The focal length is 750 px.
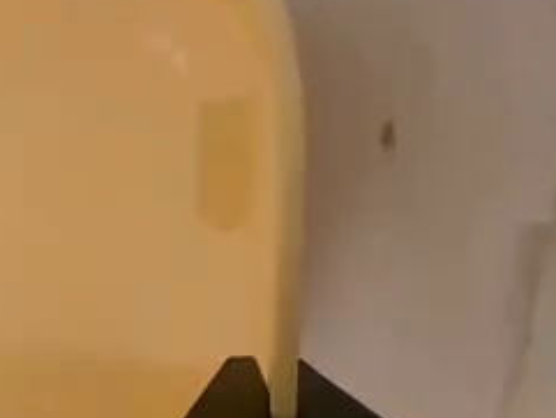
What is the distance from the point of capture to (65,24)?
16.3cm

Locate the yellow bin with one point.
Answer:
(282, 289)

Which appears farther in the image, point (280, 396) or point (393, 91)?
point (393, 91)

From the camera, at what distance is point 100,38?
0.16 metres

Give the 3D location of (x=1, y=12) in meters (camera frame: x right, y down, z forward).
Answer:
(-0.062, -0.043, 0.164)

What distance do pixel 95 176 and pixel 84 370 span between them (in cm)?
4.8

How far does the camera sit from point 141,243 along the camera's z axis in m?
0.17

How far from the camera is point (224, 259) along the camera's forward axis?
0.554 feet

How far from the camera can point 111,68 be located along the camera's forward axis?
16.3cm

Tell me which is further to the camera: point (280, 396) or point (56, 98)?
point (56, 98)

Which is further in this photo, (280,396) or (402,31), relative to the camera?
(402,31)

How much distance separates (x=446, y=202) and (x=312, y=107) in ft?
0.12

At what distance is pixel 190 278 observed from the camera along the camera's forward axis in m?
0.17

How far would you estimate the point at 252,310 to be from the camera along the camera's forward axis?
17.0cm

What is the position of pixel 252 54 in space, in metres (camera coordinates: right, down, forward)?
(-0.006, -0.032, 0.160)

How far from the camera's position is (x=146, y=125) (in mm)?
165

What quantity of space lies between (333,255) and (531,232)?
4.3 centimetres
